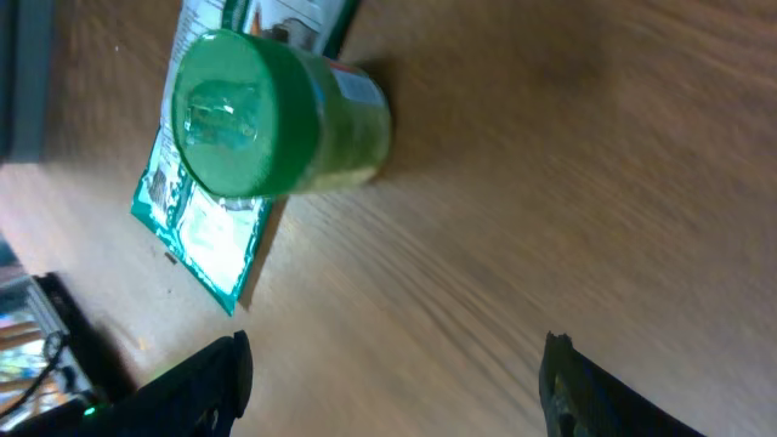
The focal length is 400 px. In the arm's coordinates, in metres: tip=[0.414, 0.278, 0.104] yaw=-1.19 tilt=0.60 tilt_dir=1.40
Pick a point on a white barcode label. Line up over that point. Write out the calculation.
White barcode label: at (359, 90)
Going straight down, the gripper lands at: (500, 265)
Offset right in the image ≈ -0.061 m
Offset up in the image ≈ 0.082 m
Image right, in the arm's axes = (cos(yaw), sin(yaw)) = (cos(-1.19), sin(-1.19)) = (0.372, -0.928)
Image up, in the arm's axes = (-sin(yaw), cos(yaw)) = (0.928, 0.372)
Move = offset right × image right + offset up × image up = -0.061 × (0.372, -0.928) + 0.082 × (0.928, 0.372) = (0.053, 0.087) m
Goal = tip + move = (0.414, 0.278) + (0.053, 0.087) = (0.467, 0.365) m
Distance to move = √(0.053² + 0.087²) = 0.102 m
Lined up before the move (within 0.02 m)? 0.102 ≥ 0.02, so no
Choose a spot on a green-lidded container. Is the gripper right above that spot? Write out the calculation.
Green-lidded container: at (282, 117)
Going straight down, the gripper lands at: (500, 265)
Offset right in the image ≈ -0.061 m
Offset up in the image ≈ 0.064 m
Image right, in the arm's axes = (cos(yaw), sin(yaw)) = (cos(-1.19), sin(-1.19)) = (0.372, -0.928)
Image up, in the arm's axes = (-sin(yaw), cos(yaw)) = (0.928, 0.372)
Move = offset right × image right + offset up × image up = -0.061 × (0.372, -0.928) + 0.064 × (0.928, 0.372) = (0.037, 0.080) m
Goal = tip + move = (0.414, 0.278) + (0.037, 0.080) = (0.451, 0.358) m
Distance to move = √(0.037² + 0.080²) = 0.088 m
Lined up (within 0.02 m)? 0.088 ≥ 0.02, so no
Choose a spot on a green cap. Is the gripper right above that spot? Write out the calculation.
Green cap: at (247, 128)
Going straight down, the gripper lands at: (500, 265)
Offset right in the image ≈ -0.076 m
Offset up in the image ≈ 0.061 m
Image right, in the arm's axes = (cos(yaw), sin(yaw)) = (cos(-1.19), sin(-1.19)) = (0.372, -0.928)
Image up, in the arm's axes = (-sin(yaw), cos(yaw)) = (0.928, 0.372)
Move = offset right × image right + offset up × image up = -0.076 × (0.372, -0.928) + 0.061 × (0.928, 0.372) = (0.028, 0.093) m
Goal = tip + move = (0.414, 0.278) + (0.028, 0.093) = (0.442, 0.371) m
Distance to move = √(0.028² + 0.093²) = 0.097 m
Lined up (within 0.02 m)? 0.097 ≥ 0.02, so no
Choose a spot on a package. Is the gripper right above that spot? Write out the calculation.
Package: at (209, 228)
Going straight down, the gripper lands at: (500, 265)
Offset right in the image ≈ -0.202 m
Offset up in the image ≈ 0.002 m
Image right, in the arm's axes = (cos(yaw), sin(yaw)) = (cos(-1.19), sin(-1.19)) = (0.372, -0.928)
Image up, in the arm's axes = (-sin(yaw), cos(yaw)) = (0.928, 0.372)
Move = offset right × image right + offset up × image up = -0.202 × (0.372, -0.928) + 0.002 × (0.928, 0.372) = (-0.073, 0.188) m
Goal = tip + move = (0.414, 0.278) + (-0.073, 0.188) = (0.341, 0.466) m
Distance to move = √((-0.073)² + 0.188²) = 0.202 m
Lined up (within 0.02 m)? 0.202 ≥ 0.02, so no
